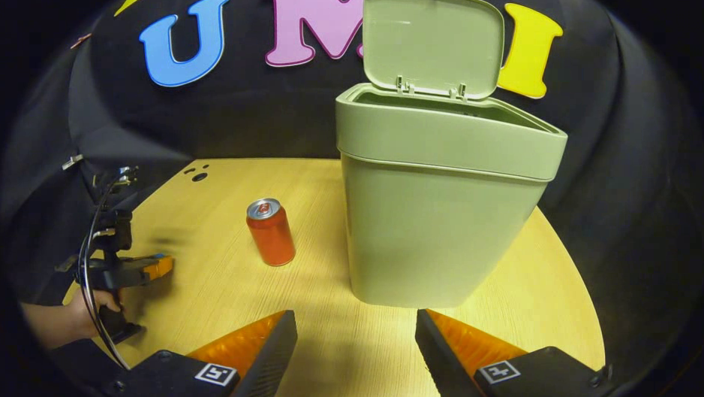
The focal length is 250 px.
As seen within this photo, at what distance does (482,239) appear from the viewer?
0.208 meters

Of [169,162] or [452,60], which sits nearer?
[452,60]

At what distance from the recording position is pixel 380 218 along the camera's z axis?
0.701ft

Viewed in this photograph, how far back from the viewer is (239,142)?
2.121 feet

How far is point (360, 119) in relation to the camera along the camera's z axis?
0.160 meters

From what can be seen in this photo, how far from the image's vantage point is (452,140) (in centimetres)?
15.2

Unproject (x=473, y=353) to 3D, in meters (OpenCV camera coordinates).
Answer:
(0.057, 0.080, 0.080)

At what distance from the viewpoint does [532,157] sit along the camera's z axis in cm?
14.4

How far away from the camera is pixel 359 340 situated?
27.0cm

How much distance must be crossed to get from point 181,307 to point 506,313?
0.527 metres

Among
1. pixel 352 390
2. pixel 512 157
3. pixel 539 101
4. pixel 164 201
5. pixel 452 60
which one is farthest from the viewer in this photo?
pixel 164 201

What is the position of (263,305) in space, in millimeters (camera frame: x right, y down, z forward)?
(-135, 181, 314)

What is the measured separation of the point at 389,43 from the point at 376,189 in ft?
0.775

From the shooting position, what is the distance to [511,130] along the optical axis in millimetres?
137

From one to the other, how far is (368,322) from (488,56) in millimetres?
455

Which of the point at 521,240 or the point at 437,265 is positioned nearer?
the point at 437,265

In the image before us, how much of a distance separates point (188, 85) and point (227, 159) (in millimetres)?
329

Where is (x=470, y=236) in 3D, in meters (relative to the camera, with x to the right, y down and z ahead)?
(0.113, 0.039, 0.208)

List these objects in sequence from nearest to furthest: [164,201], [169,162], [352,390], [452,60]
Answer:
[352,390]
[452,60]
[164,201]
[169,162]

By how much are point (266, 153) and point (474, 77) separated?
586 mm

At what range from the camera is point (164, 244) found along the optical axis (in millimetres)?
409

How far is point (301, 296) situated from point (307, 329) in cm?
6.3
